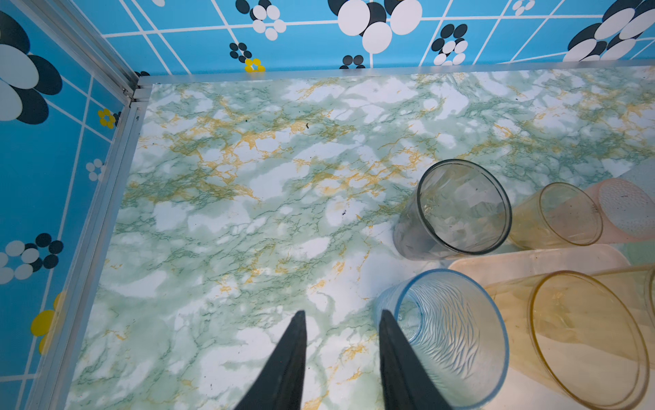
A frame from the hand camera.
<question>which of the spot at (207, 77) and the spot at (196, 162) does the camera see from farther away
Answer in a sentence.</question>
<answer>The spot at (207, 77) is further.</answer>
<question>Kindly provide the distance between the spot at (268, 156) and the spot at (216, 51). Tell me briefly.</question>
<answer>roughly 22.0 centimeters</answer>
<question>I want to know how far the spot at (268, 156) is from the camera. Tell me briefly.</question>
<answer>Maybe 36.9 centimeters.</answer>
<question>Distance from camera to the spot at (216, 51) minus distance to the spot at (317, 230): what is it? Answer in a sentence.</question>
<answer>The spot at (216, 51) is 8.7 centimeters farther back.</answer>
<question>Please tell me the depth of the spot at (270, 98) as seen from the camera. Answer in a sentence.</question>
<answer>The camera is 41.1 centimeters from the spot at (270, 98).</answer>
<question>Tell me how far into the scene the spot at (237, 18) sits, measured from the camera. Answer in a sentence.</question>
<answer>The depth is 37.5 centimeters.</answer>
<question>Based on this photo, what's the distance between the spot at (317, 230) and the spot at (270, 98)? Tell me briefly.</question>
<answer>24.2 centimeters or so.</answer>
